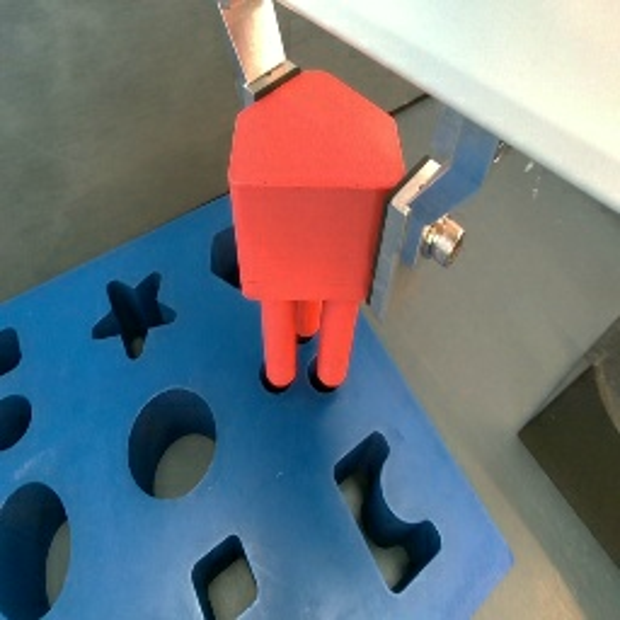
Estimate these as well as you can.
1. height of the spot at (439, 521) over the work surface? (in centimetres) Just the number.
4.9
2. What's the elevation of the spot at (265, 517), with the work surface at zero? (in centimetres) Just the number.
4.8
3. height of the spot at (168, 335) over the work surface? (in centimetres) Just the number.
4.8
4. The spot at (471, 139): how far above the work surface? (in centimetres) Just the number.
18.0
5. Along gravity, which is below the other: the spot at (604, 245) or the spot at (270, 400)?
spot at (604, 245)
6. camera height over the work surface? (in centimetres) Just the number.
23.3
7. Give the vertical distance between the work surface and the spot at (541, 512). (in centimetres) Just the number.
0.0
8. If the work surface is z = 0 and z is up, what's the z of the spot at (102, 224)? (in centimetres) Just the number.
1.7
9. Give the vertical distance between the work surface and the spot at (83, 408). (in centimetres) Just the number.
4.8
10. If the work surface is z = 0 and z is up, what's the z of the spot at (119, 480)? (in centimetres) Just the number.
4.8
